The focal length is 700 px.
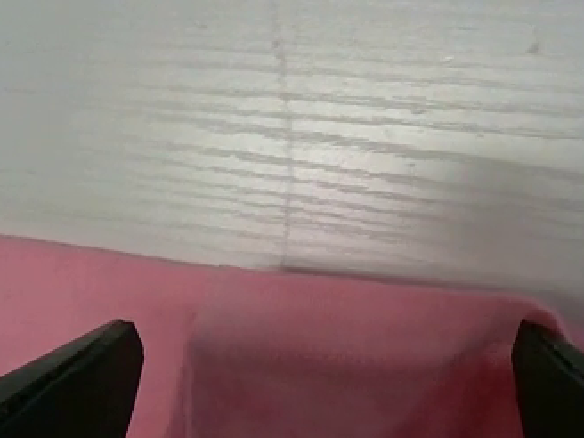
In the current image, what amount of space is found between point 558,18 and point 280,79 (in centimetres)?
6.9

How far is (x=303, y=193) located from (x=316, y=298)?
0.027 m

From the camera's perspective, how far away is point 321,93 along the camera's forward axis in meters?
0.178

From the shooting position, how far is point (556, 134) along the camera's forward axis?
0.165 meters

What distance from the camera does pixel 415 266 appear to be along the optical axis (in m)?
0.174

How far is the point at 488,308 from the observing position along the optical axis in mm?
164

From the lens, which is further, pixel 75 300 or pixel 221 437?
pixel 75 300

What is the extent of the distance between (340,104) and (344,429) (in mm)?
80

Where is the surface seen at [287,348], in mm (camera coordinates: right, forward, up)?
(-1, 168, -31)

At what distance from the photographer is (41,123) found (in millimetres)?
196

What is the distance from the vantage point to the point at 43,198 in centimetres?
19.7

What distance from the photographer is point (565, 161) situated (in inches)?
6.48

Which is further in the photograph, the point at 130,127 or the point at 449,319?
the point at 130,127

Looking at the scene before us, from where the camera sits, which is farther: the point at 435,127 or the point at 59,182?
the point at 59,182

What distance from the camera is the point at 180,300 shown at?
187 millimetres

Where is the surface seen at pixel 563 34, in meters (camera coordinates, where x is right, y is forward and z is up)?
(0.065, 0.164, 0.044)

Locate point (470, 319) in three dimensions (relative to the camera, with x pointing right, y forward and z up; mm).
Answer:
(43, 163, -24)

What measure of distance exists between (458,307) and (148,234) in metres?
0.084

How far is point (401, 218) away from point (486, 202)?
0.85 inches

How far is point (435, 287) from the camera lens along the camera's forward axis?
0.172 meters

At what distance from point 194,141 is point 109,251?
3.8 cm
